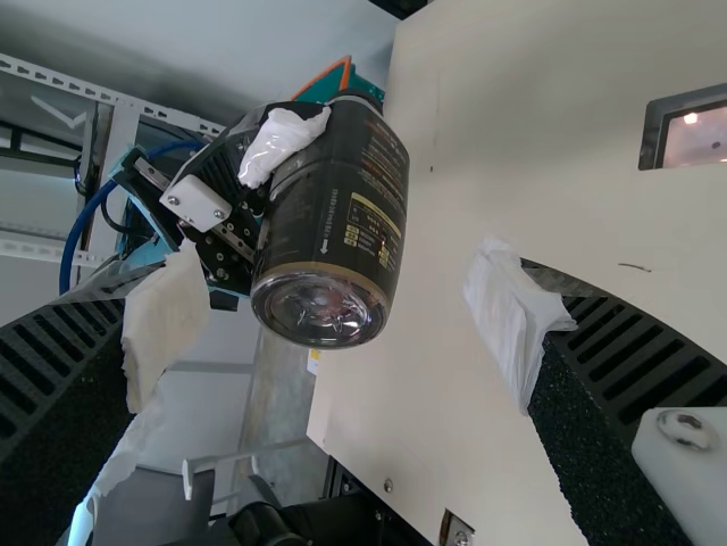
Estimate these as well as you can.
the can span across:
0.065 meters
distance camera to the can:
0.182 meters
